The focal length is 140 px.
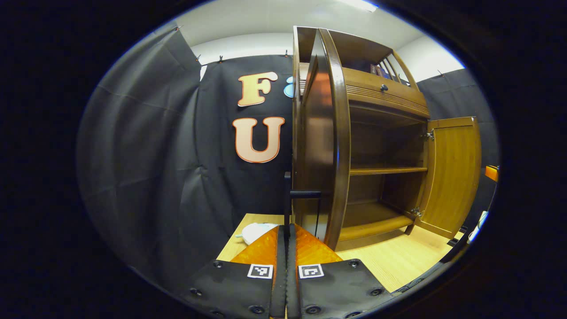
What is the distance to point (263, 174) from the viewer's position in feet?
2.912

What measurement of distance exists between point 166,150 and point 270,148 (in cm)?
60.5

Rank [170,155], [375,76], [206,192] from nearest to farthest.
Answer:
[375,76]
[170,155]
[206,192]

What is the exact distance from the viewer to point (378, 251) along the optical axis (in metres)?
0.337

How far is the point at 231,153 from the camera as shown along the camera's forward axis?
88.4 centimetres

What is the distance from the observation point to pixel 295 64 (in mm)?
378

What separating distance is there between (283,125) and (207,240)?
3.292ft

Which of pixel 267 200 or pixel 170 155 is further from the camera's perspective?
pixel 267 200

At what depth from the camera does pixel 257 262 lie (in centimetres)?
6.9

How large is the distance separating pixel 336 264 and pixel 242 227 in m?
0.734

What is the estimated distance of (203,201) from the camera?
2.542 feet

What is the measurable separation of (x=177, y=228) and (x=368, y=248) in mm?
940

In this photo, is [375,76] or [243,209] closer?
[375,76]

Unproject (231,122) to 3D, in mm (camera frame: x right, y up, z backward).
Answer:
(-333, 289, -853)

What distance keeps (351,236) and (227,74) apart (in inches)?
53.17

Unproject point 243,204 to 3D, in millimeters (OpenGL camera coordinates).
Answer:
(-279, -345, -934)

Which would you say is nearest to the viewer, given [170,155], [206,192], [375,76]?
[375,76]

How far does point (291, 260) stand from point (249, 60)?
4.221 ft

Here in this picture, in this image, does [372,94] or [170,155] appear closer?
[372,94]

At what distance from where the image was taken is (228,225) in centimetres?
91.1

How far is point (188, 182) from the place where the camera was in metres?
0.701

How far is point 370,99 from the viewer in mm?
325

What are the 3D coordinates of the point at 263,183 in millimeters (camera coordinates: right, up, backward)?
(-126, -159, -898)
